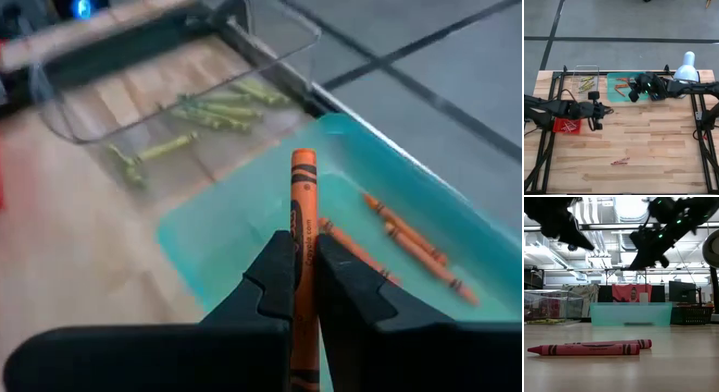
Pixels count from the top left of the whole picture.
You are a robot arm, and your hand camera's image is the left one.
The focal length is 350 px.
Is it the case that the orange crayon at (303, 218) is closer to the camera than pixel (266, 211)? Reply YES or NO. YES
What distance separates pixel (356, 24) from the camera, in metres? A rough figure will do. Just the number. 2.12
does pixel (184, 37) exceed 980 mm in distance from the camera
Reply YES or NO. NO
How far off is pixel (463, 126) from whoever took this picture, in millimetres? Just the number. 1534
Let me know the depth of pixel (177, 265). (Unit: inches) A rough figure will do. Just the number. 10
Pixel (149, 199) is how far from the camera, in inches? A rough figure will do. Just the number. 14
